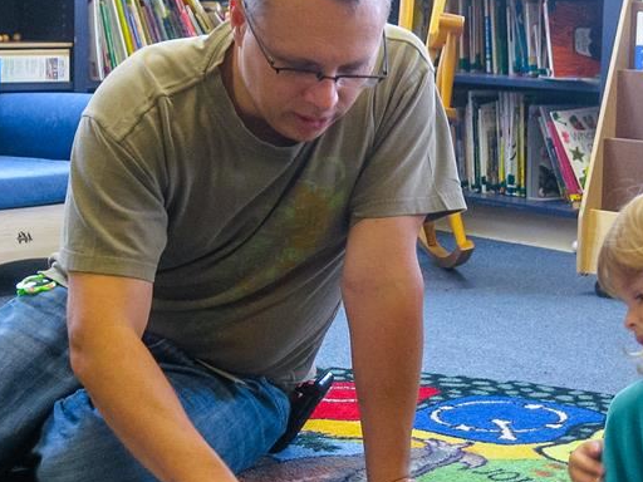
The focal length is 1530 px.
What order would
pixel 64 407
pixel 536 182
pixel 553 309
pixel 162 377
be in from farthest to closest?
pixel 536 182 → pixel 553 309 → pixel 64 407 → pixel 162 377

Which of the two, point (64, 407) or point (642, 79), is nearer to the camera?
point (64, 407)

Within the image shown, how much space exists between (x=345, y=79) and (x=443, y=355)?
159 cm

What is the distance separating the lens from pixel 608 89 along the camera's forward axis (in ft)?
14.1

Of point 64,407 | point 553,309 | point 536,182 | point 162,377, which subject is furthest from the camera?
point 536,182

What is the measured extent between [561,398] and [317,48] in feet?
4.47

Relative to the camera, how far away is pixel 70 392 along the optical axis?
2.27m

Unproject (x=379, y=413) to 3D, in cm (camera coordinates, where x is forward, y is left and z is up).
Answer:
(213, -8, -24)

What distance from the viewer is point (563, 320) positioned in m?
3.77

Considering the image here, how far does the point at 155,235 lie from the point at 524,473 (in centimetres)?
79

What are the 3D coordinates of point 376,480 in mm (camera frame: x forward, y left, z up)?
(2153, -76, -337)

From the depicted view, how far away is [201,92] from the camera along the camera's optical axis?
208 centimetres

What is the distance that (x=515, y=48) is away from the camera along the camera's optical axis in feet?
16.3

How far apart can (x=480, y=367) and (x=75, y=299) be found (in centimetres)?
147

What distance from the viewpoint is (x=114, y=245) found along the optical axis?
194cm

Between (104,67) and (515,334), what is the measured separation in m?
2.02

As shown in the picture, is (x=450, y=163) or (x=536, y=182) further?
(x=536, y=182)

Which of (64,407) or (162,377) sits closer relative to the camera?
(162,377)

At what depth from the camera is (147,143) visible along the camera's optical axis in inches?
80.0

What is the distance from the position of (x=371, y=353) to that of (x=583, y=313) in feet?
6.03

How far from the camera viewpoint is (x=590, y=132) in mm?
4838

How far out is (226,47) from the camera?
2.09 m

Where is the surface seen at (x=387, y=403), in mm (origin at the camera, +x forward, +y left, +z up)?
(2129, -91, -226)
